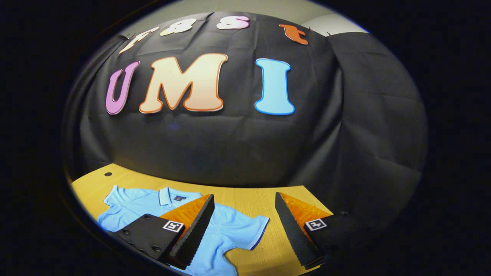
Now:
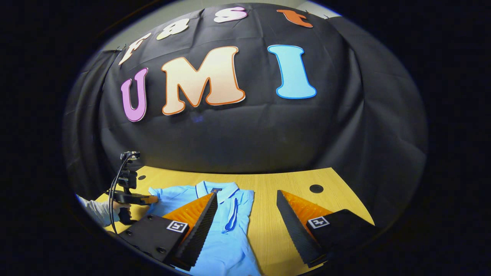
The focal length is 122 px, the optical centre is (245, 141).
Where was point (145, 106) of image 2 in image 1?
[125, 100]
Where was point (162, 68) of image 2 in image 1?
[152, 65]
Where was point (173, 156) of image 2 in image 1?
[141, 158]
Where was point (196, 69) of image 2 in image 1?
[182, 71]
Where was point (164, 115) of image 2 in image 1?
[140, 113]
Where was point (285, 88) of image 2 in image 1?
[264, 103]
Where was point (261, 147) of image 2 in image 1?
[231, 159]
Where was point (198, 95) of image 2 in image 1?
[177, 98]
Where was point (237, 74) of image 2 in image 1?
[220, 83]
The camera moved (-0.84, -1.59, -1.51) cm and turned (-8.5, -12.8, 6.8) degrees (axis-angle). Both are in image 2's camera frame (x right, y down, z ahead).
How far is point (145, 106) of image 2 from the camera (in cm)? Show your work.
In image 1: (125, 100)
Lens distortion: too large to triangulate
Depth ≈ 39.4 cm
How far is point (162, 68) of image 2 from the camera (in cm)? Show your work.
In image 1: (152, 65)
Lens distortion: too large to triangulate
Depth ≈ 35.0 cm
